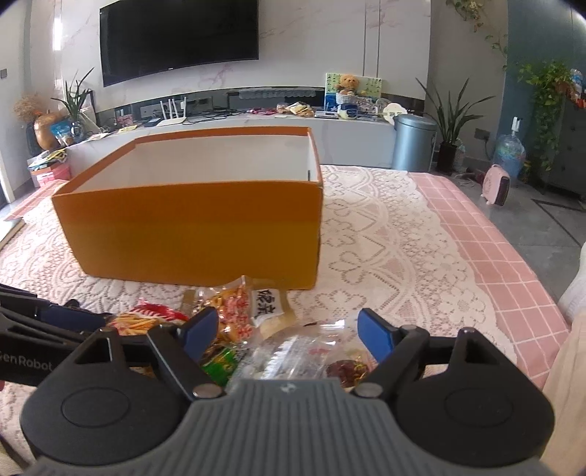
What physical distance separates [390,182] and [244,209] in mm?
384

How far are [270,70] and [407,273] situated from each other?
1.774m

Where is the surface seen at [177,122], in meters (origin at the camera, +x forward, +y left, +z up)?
(1.551, 0.747, 0.815)

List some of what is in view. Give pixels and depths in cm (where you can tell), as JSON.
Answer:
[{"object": "clear plastic snack bag", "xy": [293, 353]}, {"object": "box", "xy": [194, 227], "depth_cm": 23.3}]

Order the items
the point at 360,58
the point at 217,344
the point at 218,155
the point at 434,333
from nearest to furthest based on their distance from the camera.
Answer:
1. the point at 217,344
2. the point at 434,333
3. the point at 218,155
4. the point at 360,58

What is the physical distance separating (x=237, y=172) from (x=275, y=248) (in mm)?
223

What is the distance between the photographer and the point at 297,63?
1.527 metres

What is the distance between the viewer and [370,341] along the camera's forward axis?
0.119 meters

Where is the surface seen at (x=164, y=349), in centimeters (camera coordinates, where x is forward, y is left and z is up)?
(7.5, 4.0, -3.2)

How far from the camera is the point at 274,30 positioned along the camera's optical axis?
1.373 meters

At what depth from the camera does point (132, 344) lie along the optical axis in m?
0.079

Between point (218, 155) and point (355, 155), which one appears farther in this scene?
point (355, 155)

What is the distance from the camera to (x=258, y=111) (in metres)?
1.695

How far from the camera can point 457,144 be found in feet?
5.401

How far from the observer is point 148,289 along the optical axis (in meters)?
0.274

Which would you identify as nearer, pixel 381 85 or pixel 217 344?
pixel 217 344

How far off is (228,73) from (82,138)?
4.182 feet

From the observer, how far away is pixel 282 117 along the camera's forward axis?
1.562m
